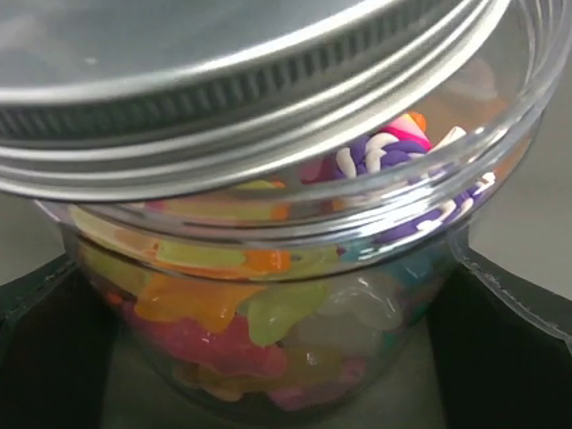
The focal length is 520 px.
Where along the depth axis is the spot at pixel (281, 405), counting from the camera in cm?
~11.8 cm.

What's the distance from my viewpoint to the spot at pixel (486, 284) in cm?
~10.3 cm.

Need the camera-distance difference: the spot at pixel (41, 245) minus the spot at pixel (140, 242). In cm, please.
~8.6 cm.

